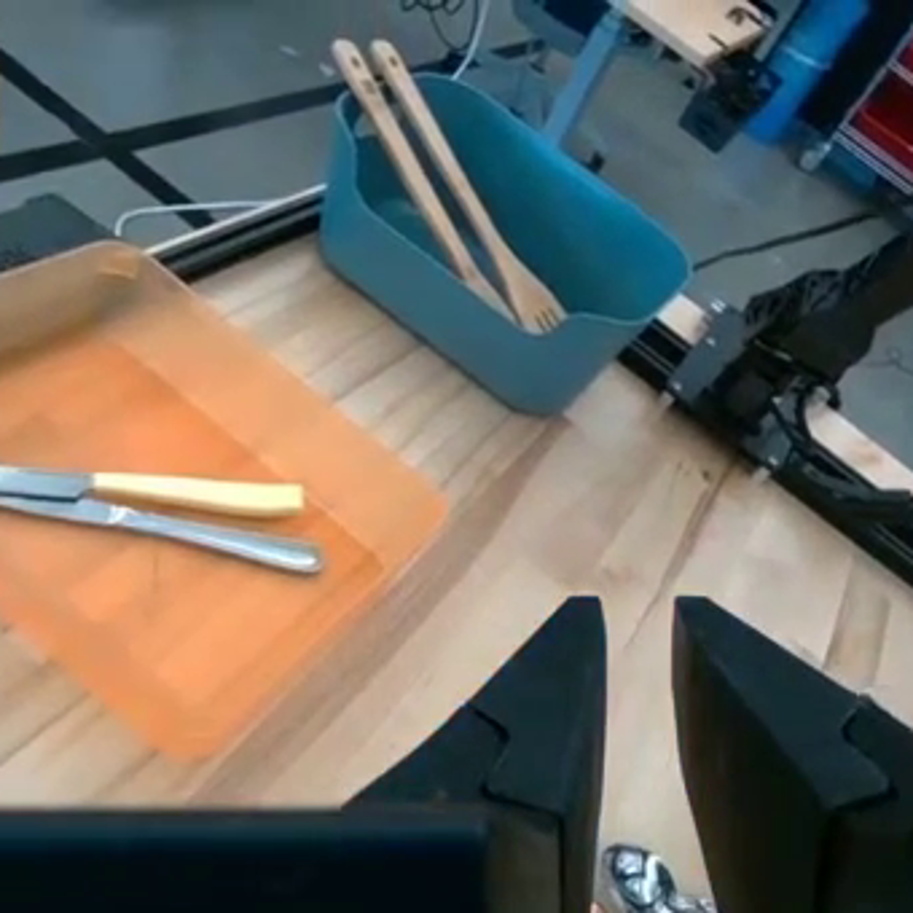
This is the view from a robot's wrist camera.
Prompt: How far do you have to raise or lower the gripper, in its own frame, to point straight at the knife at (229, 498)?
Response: Down: 113 mm

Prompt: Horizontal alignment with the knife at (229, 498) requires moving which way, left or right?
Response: Left

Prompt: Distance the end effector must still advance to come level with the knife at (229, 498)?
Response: About 356 mm

